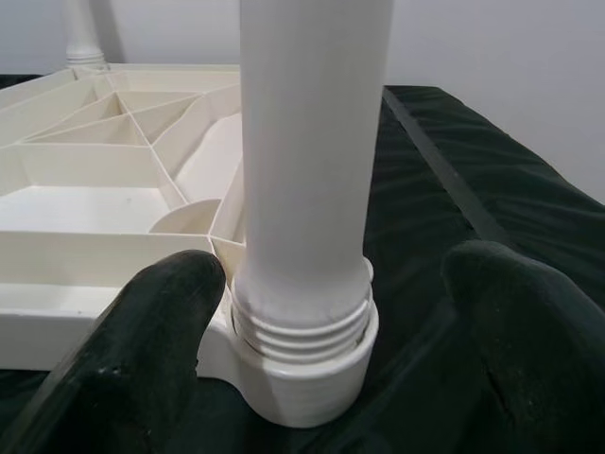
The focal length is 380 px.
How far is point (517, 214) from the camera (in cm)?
25.6
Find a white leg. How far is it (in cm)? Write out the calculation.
Position in the image: (85, 52)
Opposite edges: (66, 35), (95, 33)
Apparent span = sqrt((95 - 66)^2 + (35 - 33)^2) = 29 px
Actual span: about 4.2 cm
Depth = focal length * actual span / apparent span = 380 * 4.2 / 29 = 55.0 cm
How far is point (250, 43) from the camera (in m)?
0.08
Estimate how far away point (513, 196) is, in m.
0.28
